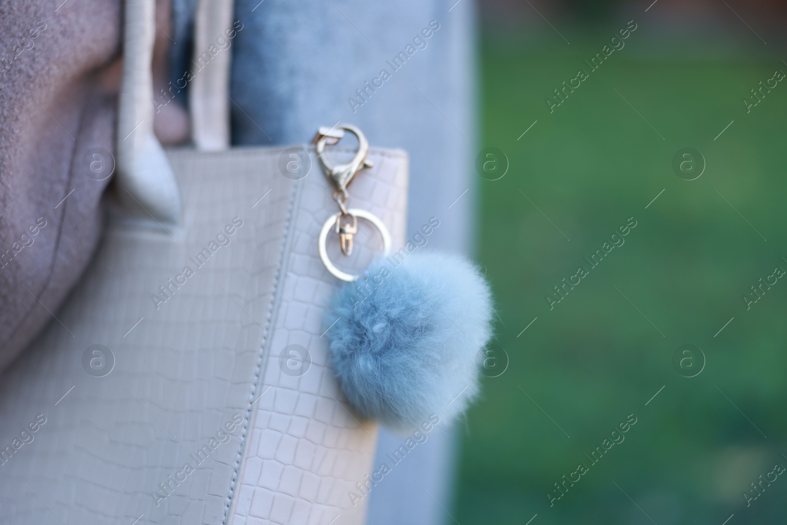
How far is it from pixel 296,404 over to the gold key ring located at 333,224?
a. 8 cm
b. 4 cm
a
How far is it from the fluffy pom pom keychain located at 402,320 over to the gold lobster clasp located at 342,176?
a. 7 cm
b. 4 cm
a
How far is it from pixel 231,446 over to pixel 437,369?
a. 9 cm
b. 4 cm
a
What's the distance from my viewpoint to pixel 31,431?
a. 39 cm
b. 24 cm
a
